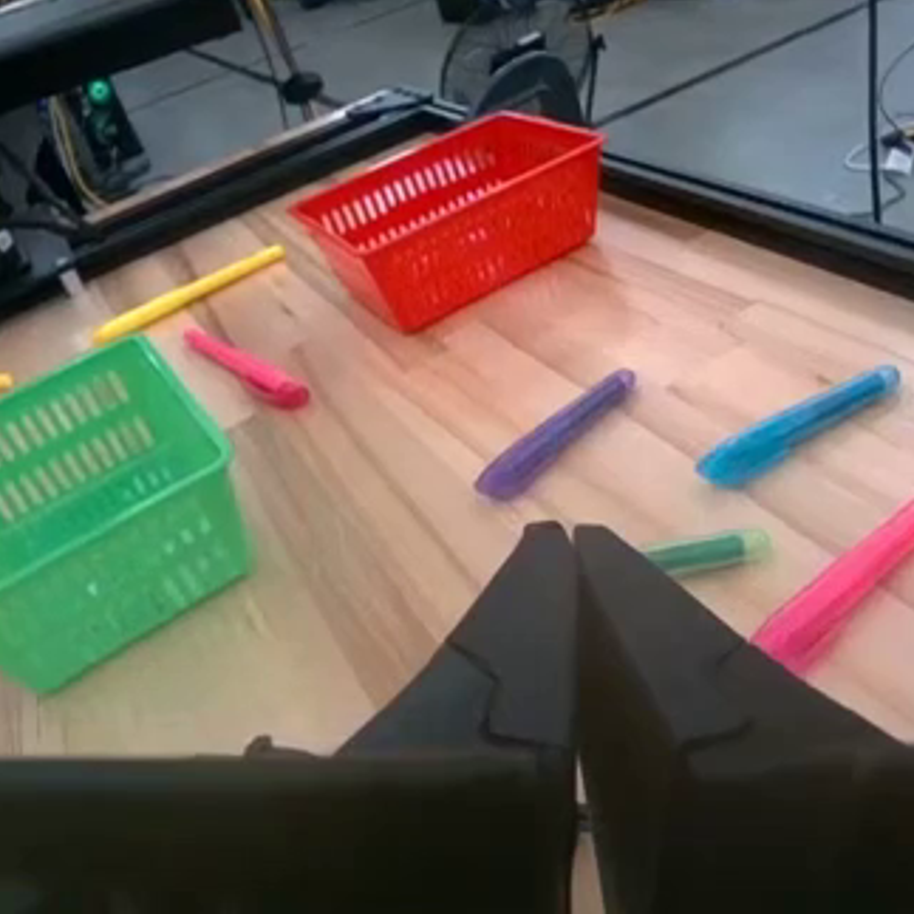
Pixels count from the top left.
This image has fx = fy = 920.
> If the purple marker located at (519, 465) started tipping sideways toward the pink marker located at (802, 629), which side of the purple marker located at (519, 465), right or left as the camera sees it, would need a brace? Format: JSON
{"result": "right"}
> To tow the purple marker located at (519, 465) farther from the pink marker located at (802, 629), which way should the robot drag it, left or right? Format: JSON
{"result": "left"}
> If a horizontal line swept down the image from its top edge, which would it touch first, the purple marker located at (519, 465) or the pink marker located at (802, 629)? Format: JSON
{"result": "the purple marker"}
